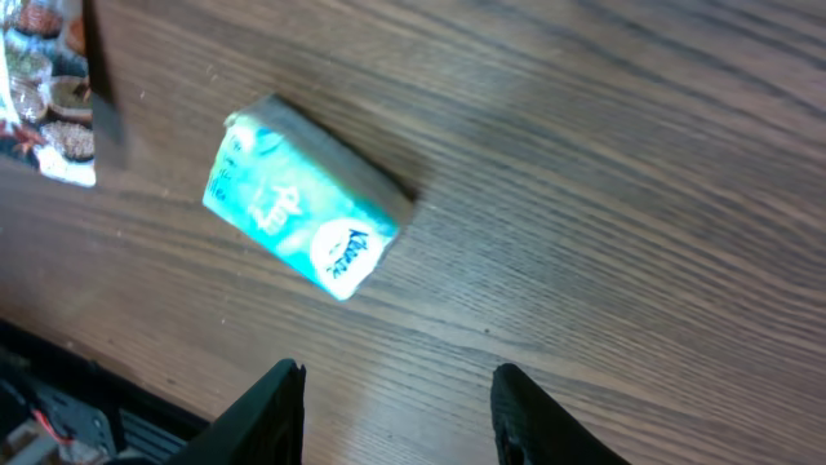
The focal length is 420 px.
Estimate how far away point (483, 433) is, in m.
0.227
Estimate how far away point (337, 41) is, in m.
0.151
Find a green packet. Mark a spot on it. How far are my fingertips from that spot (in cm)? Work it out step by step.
Where the fingertips would meet: pixel (408, 384), depth ≈ 9.5 cm
Green packet: pixel (297, 191), depth ≈ 15.3 cm
Forward = object depth - fingertip depth = 15.3 - 9.5 = 5.8 cm
Right of the fingertips ≈ -4.1 cm
Down from the fingertips ≈ -4.9 cm
Straight-line distance = sqrt(forward^2 + right^2 + down^2) = sqrt(5.8^2 + (-4.1)^2 + (-4.9)^2) = 8.6 cm
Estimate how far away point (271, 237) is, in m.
0.167
